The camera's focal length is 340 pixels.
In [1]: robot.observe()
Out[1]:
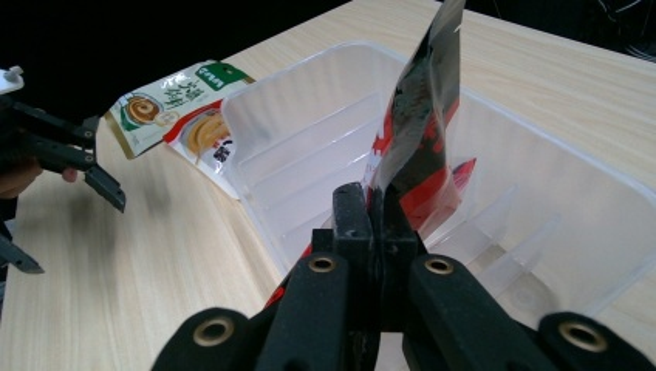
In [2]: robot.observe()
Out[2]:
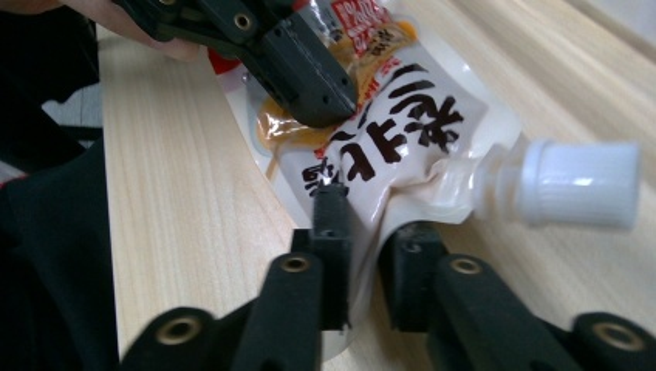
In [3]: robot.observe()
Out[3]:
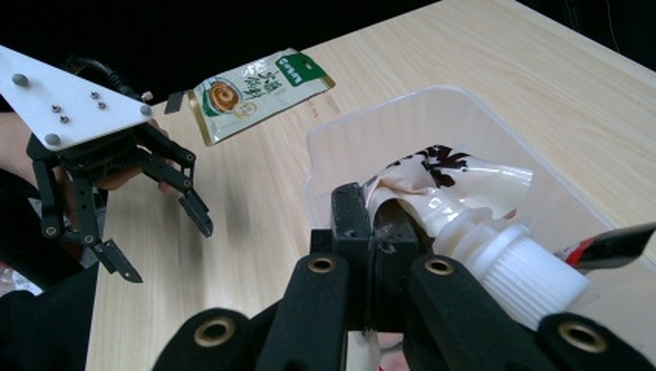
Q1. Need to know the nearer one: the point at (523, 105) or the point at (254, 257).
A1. the point at (254, 257)

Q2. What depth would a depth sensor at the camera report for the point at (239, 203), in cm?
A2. 34.6 centimetres

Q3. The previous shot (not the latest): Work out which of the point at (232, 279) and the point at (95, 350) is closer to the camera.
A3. the point at (232, 279)

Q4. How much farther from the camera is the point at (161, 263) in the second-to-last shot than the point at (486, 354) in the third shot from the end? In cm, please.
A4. 9.5 centimetres

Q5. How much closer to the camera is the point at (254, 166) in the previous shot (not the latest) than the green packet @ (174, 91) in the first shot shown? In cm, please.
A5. 30.5 centimetres

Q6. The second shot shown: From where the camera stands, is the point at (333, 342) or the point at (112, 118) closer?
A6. the point at (333, 342)

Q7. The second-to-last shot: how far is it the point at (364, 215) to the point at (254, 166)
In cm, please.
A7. 8.0 centimetres

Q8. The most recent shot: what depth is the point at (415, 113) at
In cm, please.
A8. 27.2 centimetres

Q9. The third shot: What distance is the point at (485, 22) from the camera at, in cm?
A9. 46.9 centimetres

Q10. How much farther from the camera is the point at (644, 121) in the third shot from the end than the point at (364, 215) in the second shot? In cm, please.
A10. 19.1 centimetres

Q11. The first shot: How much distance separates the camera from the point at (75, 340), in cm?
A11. 24.3 centimetres

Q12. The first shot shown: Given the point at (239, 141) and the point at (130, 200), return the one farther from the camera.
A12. the point at (130, 200)

